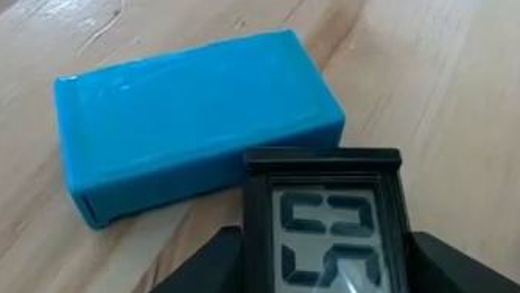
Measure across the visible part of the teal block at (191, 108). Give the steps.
Physical size ~ 3.4 cm
Opposite edges: (174, 54), (217, 189)
Apparent size = sqrt((217 - 174)**2 + (189 - 54)**2) = 142 px
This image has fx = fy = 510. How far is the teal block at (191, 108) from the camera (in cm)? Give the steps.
Depth = focal length * physical size / apparent size = 510 * 3.4 / 142 = 12.2 cm
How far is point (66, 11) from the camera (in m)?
0.146
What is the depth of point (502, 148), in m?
0.128
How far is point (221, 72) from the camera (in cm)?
11.9
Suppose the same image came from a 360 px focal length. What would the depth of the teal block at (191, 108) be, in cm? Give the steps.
Depth = focal length * physical size / apparent size = 360 * 3.4 / 142 = 8.6 cm
